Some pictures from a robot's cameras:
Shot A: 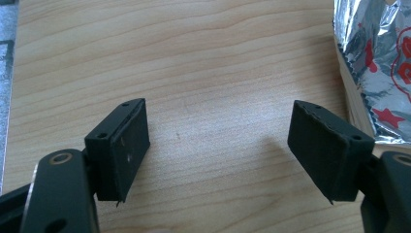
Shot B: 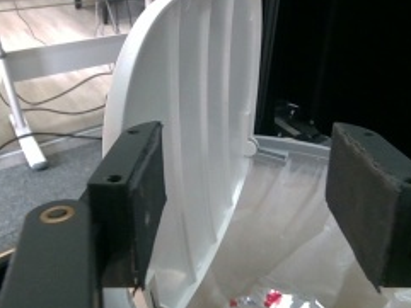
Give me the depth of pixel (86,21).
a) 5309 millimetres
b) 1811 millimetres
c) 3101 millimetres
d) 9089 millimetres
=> c)
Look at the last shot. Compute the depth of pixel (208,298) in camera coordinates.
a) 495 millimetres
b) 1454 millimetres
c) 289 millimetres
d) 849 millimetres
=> c)
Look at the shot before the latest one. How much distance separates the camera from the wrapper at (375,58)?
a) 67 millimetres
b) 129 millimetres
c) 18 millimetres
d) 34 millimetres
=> b)
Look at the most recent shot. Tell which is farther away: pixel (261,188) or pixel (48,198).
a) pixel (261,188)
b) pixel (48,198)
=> b)
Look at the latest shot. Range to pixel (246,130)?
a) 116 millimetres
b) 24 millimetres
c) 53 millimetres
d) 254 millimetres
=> d)
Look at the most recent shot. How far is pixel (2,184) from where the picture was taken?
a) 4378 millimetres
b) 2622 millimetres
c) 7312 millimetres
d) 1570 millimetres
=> d)
